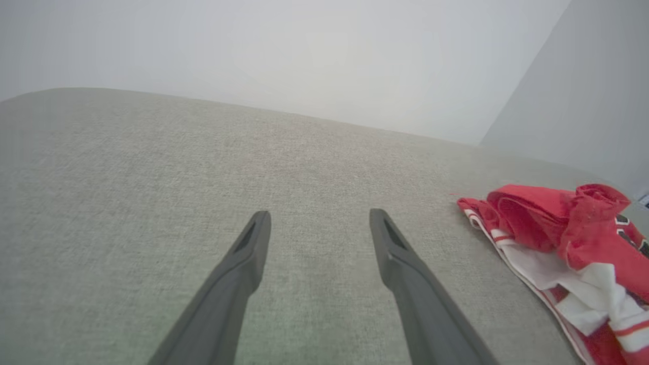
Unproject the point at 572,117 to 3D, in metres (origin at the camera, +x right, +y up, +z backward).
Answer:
(0.607, 0.133, -0.578)

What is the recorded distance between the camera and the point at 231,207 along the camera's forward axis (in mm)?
196

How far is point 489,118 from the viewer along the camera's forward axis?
2.154 feet

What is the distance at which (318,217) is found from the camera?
203 mm

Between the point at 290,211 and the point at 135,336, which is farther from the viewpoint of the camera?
the point at 290,211

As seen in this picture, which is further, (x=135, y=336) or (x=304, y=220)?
(x=304, y=220)

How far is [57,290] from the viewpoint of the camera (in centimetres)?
12.8

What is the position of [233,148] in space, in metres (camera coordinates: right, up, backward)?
(-0.095, 0.025, -0.261)

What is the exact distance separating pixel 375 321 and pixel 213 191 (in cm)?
15.6

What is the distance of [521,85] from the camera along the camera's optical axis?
1.935ft

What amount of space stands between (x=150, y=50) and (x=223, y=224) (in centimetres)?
49.4

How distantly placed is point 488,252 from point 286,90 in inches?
19.23

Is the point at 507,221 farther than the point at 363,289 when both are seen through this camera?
Yes

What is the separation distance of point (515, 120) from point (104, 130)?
833mm

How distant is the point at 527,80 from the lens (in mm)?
580

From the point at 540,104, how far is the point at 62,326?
0.869 metres

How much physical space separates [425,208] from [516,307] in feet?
0.333

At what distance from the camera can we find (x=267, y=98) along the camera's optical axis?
0.566m

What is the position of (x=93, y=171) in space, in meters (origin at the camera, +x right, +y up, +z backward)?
(-0.195, 0.001, -0.201)

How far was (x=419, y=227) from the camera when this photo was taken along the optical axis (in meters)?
0.217

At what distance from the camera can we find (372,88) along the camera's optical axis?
579 millimetres

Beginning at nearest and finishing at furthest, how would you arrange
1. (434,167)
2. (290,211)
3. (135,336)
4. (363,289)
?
(135,336) < (363,289) < (290,211) < (434,167)

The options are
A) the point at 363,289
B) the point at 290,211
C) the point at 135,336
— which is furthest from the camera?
the point at 290,211
